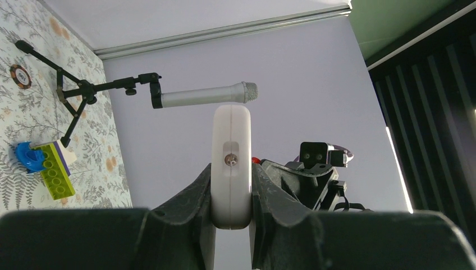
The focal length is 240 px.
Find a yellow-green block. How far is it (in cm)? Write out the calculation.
Pixel: (55, 177)
Edge pixels: (42, 145), (64, 197)
Size in pixels = sqrt((64 - 42)^2 + (197 - 145)^2) = 56 px
Real size ≈ 9.5 cm
Depth = focal length * real size / size in pixels = 240 * 9.5 / 56 = 40.7 cm
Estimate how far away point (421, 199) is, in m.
2.289
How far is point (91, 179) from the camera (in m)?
0.549
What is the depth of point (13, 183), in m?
0.335
